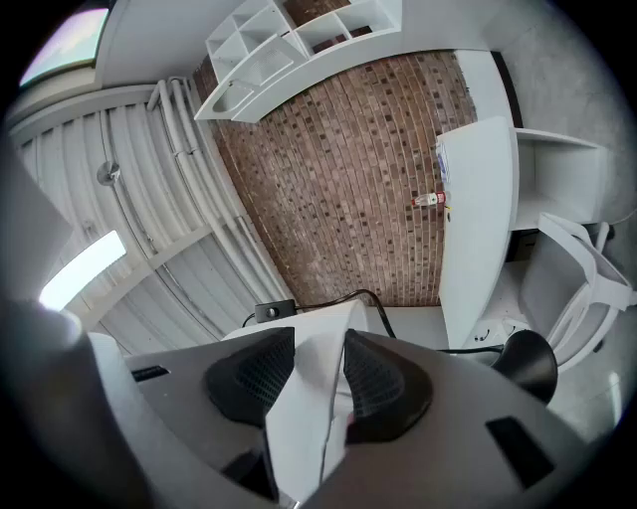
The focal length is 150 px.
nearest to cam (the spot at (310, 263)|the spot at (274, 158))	the spot at (274, 158)
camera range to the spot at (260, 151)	1.1 metres
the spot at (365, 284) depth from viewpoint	1.6 metres
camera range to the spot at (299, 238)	1.5 metres
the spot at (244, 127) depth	1.0 metres
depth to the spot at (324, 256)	1.6 metres
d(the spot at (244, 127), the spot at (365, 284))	2.0 metres
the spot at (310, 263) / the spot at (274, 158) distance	1.1 metres
